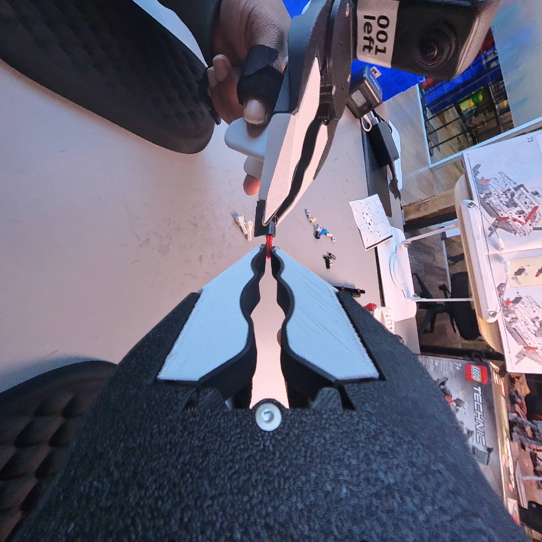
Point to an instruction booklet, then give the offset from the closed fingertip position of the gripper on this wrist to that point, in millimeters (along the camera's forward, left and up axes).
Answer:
(504,234), offset (230, -393, 47)

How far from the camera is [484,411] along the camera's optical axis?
1.259 feet

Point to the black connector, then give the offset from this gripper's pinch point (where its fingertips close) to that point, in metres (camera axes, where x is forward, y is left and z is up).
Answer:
(271,228), offset (-0.001, 0.000, 0.014)

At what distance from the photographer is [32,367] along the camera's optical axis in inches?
6.10

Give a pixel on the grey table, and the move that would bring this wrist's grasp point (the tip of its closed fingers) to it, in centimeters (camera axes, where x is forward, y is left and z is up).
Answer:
(117, 234), offset (4.6, 13.4, 1.7)

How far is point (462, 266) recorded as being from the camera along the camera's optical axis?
3401 mm

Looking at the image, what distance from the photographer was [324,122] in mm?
184

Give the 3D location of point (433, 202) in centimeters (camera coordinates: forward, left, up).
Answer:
(228.4, -162.9, 68.5)

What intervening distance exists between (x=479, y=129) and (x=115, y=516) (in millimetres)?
5599

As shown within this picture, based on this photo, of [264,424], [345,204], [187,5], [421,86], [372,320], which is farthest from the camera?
[421,86]

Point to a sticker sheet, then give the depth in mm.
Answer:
[371, 221], 498 mm

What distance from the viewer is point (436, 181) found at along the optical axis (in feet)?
11.719

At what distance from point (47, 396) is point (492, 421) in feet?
1.893

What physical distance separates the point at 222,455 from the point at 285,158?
14.3cm

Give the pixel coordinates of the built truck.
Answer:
[381,314]

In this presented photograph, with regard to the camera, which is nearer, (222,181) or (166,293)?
(166,293)

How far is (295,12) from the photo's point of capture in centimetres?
33.4

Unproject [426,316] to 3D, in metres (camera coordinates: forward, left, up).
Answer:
(2.105, -1.441, -0.419)

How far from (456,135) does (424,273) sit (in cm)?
275.9

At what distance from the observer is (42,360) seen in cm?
15.8

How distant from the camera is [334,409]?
0.185ft
